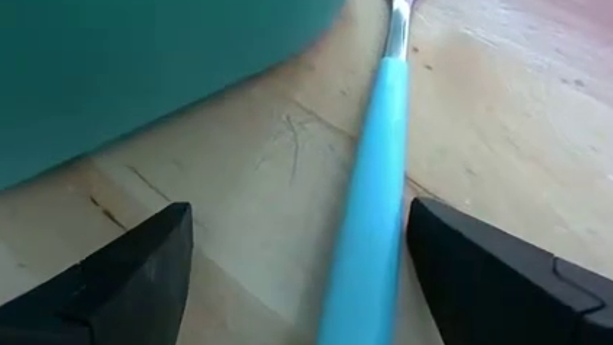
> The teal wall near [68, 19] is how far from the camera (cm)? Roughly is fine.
7
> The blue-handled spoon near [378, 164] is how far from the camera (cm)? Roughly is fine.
11
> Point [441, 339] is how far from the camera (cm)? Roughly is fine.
10
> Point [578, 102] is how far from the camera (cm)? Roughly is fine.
12
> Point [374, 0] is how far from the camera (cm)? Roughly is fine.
13
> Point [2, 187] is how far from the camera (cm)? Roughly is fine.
11
